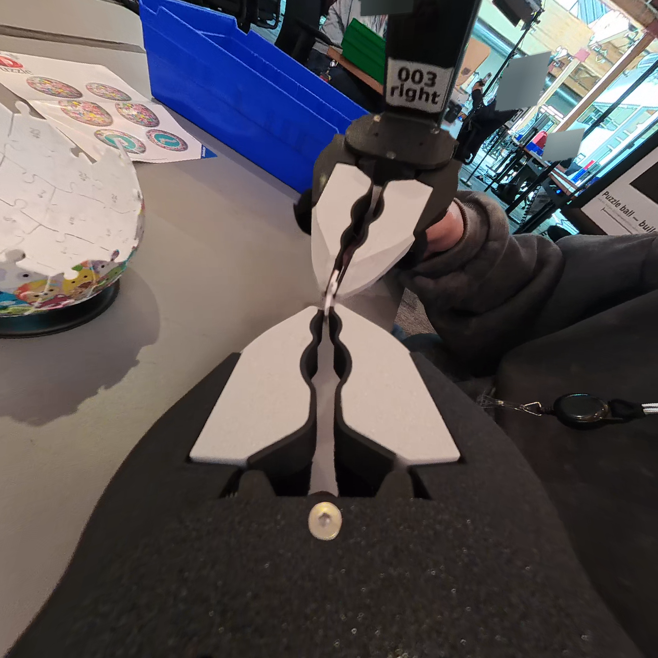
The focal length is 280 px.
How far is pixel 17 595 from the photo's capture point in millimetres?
113

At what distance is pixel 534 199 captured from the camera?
11.327ft

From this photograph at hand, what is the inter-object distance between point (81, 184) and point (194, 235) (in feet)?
0.302

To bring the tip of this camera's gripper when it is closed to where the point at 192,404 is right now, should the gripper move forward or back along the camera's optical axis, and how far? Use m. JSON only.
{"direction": "back", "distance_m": 0.067}

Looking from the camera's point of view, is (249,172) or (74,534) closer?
(74,534)

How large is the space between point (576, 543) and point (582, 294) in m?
0.206

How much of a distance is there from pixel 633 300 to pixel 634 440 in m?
0.116

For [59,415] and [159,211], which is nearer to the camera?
[59,415]

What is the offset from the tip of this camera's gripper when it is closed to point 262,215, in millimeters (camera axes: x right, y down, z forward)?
(-82, -133, 203)

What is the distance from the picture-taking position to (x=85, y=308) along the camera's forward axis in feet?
0.607

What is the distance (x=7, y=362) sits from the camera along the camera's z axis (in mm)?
155

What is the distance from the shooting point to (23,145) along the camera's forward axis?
0.174m

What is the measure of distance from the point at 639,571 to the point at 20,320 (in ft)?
1.315

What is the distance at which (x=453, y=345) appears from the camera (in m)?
0.328

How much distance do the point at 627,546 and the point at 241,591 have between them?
263 mm

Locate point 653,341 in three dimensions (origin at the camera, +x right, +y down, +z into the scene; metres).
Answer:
(0.249, 0.010, 0.211)

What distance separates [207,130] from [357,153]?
347 millimetres

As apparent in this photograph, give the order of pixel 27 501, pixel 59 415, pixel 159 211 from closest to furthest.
pixel 27 501
pixel 59 415
pixel 159 211

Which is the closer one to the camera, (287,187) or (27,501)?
(27,501)

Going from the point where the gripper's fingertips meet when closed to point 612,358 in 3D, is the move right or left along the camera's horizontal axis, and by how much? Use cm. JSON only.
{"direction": "right", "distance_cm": 23.2}

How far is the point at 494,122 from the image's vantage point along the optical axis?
9.678 feet

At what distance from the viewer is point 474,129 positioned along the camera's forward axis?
305.2cm

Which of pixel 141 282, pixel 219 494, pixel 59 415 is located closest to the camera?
pixel 219 494

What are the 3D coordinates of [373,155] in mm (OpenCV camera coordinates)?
(29, -111, 177)

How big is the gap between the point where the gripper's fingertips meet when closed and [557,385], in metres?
0.234

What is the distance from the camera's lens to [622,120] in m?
4.105

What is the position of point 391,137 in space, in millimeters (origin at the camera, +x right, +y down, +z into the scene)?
(42, -127, 183)
